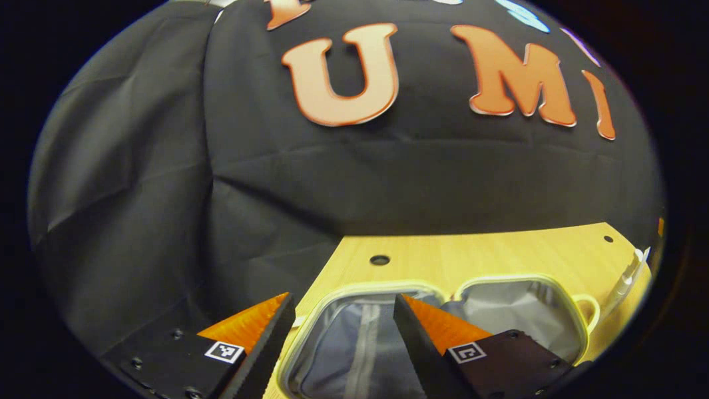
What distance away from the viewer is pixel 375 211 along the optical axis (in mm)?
661

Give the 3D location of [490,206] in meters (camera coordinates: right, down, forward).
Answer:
(0.428, 0.017, 0.573)

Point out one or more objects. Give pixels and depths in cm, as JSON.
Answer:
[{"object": "wooden table", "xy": [492, 251], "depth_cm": 52.8}, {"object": "small pale-yellow suitcase", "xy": [385, 341], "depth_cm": 27.8}]

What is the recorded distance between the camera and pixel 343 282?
18.92 inches

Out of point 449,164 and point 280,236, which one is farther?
point 280,236

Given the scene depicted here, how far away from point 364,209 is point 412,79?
45.6 centimetres

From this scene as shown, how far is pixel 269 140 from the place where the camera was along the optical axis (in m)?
0.608

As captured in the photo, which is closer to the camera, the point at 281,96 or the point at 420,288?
the point at 420,288

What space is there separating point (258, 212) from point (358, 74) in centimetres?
59.8

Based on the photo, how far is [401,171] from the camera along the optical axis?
22.92 inches

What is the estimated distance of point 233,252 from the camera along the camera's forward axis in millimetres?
665

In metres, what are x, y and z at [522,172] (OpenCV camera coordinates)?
(0.517, -0.102, 0.499)

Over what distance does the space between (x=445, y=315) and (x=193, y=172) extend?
0.793 metres

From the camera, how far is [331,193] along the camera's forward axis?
66.2 centimetres

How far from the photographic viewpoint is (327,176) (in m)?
0.639

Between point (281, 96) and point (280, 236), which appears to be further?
point (280, 236)

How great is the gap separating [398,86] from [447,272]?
21.69 inches

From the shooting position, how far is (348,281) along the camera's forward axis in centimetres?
48.6
